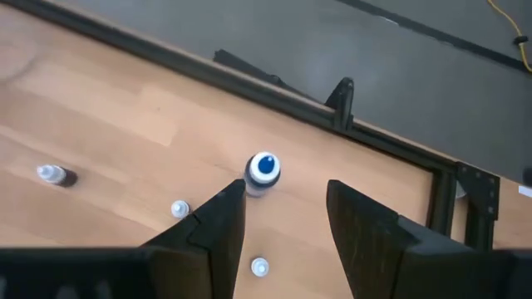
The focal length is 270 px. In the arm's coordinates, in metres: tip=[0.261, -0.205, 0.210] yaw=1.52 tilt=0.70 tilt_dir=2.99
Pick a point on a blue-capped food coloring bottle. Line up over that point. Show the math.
Blue-capped food coloring bottle: pixel (264, 169)
Where the gripper would land: (257, 227)
Error right in the image ≈ -0.001 m
Error up in the image ≈ 0.046 m
Image right, in the arm's axes = (cos(yaw), sin(yaw)) = (cos(1.52), sin(1.52)) = (0.051, 0.999)
Image up, in the arm's axes = (-sin(yaw), cos(yaw)) = (-0.999, 0.051)
Move = error right × image right + error up × image up = -0.001 × (0.051, 0.999) + 0.046 × (-0.999, 0.051) = (-0.046, 0.001) m
Target = tip + move = (0.261, -0.205) + (-0.046, 0.001) = (0.215, -0.204) m
Distance to move = √((-0.046)² + 0.001²) = 0.046 m
Already lined up (within 0.02 m)? 0.046 ≥ 0.02, so no
